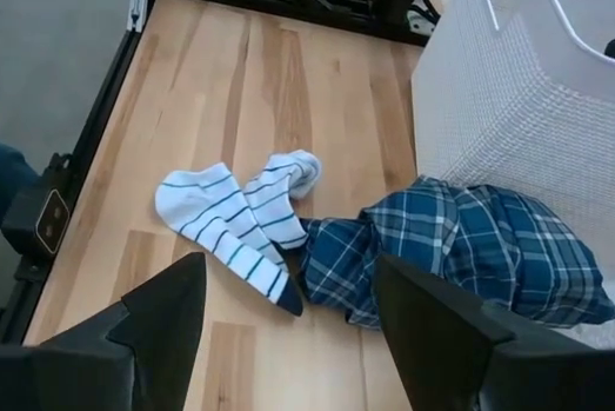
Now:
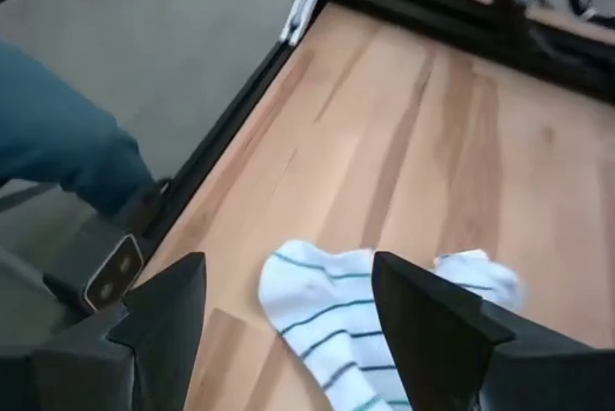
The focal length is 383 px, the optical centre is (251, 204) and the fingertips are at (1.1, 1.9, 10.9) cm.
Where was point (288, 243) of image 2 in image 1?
[170, 174]
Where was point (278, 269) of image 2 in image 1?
[166, 192]
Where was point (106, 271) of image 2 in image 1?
[45, 216]
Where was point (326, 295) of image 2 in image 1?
[202, 199]
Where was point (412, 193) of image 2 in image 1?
[250, 123]
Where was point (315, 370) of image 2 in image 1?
[204, 243]
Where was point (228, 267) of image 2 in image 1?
[131, 201]
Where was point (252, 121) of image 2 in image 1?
[121, 99]
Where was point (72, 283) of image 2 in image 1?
[23, 227]
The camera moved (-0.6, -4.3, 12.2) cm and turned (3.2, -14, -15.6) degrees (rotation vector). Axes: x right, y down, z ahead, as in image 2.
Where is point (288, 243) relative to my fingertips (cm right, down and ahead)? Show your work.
Same point in image 1: (170, 174)
Lens distortion: small
With the camera's turn undone = (170, 174) rotated by (-3.2, 14, 15.6) degrees = (272, 188)
Parallax in y = 188 - 243 = -55 px
Pixels from centre = 188 - 204 = -16 px
Depth = (focal length · move down - pixels from centre · move ahead) / parallax = (383 · (-4.3) - (-16) · 12.2) / (-55) = (-1646.9 - (-195.2)) / (-55) = -1451.7 / (-55) = 26.4 cm
Right of the camera = (x - centre x) · depth / focal length = (288 - 251) · 26.4 / 383 = 2.6 cm
Down from the camera = (y - centre y) · depth / focal length = (243 - 204) · 26.4 / 383 = 2.7 cm
From the fingertips = (right, down, depth) - fingertips = (2.6, 2.7, 26.4) - (1.1, 1.9, 10.9) = (1.5, 0.8, 15.5) cm
Would closing now pinch that exact spot? no
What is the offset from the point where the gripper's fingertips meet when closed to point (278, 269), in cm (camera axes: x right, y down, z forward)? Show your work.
Same point in image 1: (166, 192)
Lens distortion: small
With the camera's turn undone = (166, 192) rotated by (-3.2, 14, 15.6) degrees = (263, 204)
Parallax in y = 204 - 269 = -65 px
Pixels from centre = 204 - 204 = 0 px
Depth = (focal length · move down - pixels from centre · move ahead) / parallax = (383 · (-4.3) - 0 · 12.2) / (-65) = (-1646.9 - 0) / (-65) = -1646.9 / (-65) = 25.3 cm
Right of the camera = (x - centre x) · depth / focal length = (278 - 251) · 25.3 / 383 = 1.8 cm
Down from the camera = (y - centre y) · depth / focal length = (269 - 204) · 25.3 / 383 = 4.3 cm
From the fingertips = (right, down, depth) - fingertips = (1.8, 4.3, 25.3) - (1.1, 1.9, 10.9) = (0.7, 2.4, 14.4) cm
Would closing now pinch that exact spot? no
